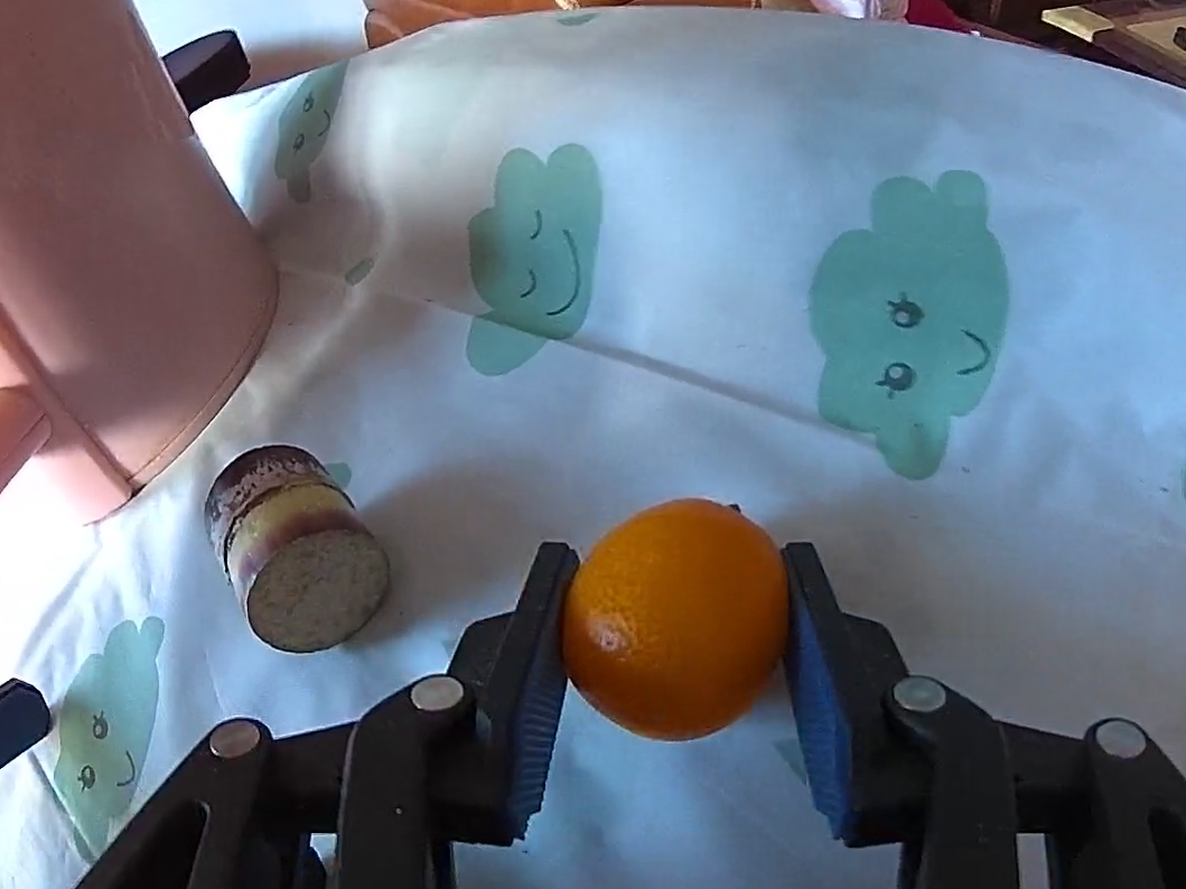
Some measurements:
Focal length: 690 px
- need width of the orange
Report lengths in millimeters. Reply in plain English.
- Probably around 34 millimeters.
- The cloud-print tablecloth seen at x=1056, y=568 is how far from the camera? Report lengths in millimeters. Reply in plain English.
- It's 121 millimeters away.
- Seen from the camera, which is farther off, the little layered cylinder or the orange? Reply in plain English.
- The little layered cylinder is the more distant one.
